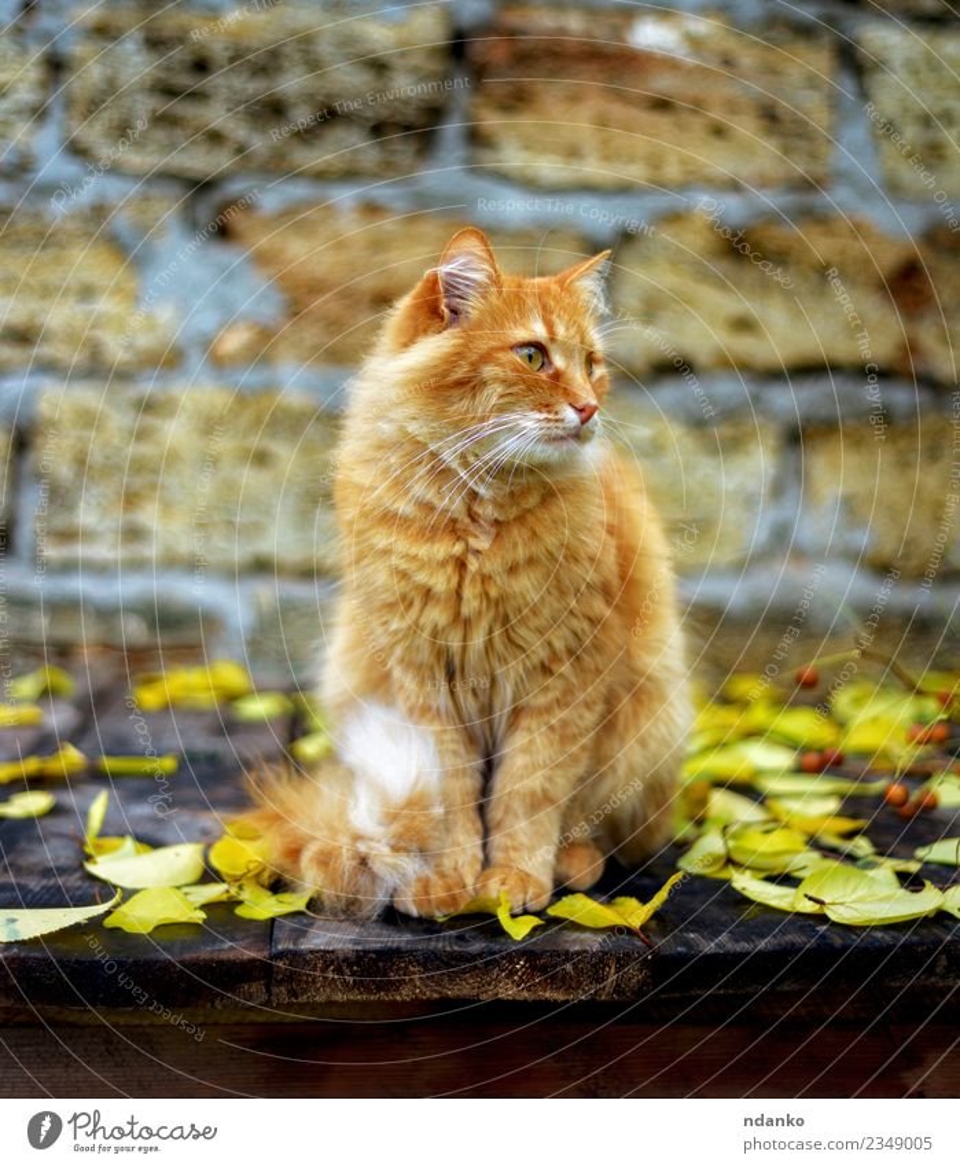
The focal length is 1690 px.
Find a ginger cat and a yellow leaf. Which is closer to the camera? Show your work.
Ginger cat: at (486, 613), depth ≈ 95.9 cm
Yellow leaf: at (815, 784), depth ≈ 114.3 cm
Compare the depths: 95.9 < 114.3
Closer to the camera: ginger cat
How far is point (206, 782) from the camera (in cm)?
115.2
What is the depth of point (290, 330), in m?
1.370
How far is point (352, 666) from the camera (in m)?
1.023
